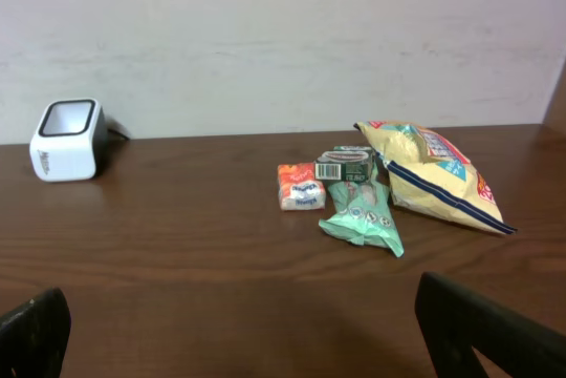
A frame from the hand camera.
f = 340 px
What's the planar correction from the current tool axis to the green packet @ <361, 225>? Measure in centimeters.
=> You'd move 12.5 cm to the right and 10.3 cm down.
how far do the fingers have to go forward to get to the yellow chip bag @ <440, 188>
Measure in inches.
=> That'd be 9.7 in.
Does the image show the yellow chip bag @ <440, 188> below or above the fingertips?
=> In the image, the yellow chip bag @ <440, 188> is above the fingertips.
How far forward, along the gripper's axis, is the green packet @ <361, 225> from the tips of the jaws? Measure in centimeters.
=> Around 22.1 cm to go.
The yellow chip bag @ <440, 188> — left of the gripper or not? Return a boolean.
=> false
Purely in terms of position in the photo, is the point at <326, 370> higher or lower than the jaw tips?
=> In the photo, the point at <326, 370> appears lower than the jaw tips.
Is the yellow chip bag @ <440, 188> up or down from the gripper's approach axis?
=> Move down.
